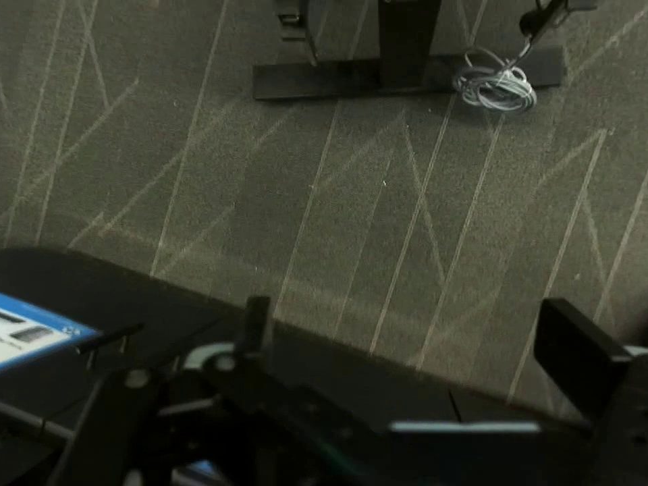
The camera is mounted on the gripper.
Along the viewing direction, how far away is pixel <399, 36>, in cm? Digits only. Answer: 74.2
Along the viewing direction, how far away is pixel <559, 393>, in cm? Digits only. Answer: 104.8
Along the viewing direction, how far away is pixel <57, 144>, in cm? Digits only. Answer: 117.1
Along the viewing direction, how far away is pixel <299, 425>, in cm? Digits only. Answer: 8.7
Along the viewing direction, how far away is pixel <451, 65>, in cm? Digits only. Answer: 99.5
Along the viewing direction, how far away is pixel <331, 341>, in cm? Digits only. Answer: 109.6
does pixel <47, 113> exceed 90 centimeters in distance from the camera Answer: Yes
